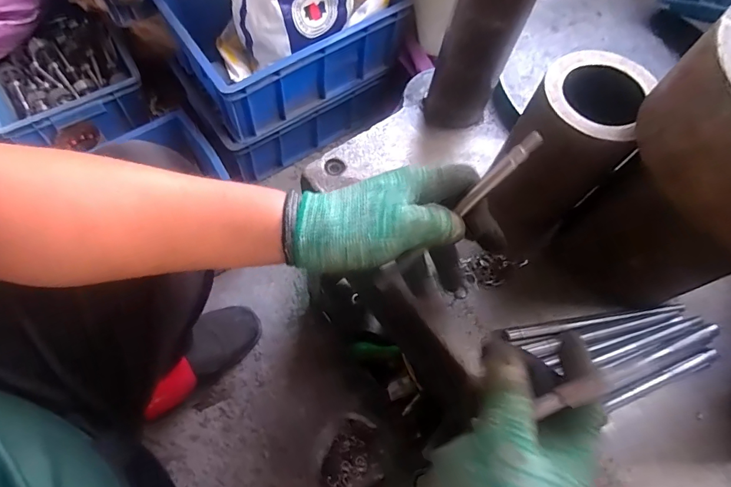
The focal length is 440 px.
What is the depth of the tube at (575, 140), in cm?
39.9
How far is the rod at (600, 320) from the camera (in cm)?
38.2
